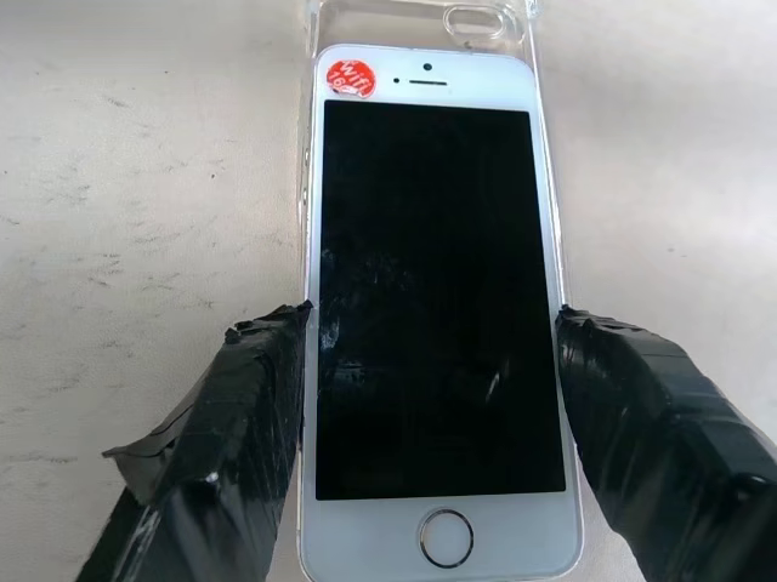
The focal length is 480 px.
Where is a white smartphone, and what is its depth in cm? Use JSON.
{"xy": [438, 473], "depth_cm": 9.2}
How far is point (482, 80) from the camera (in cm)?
12.1
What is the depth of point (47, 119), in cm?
10.7
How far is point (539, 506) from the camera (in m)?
0.092
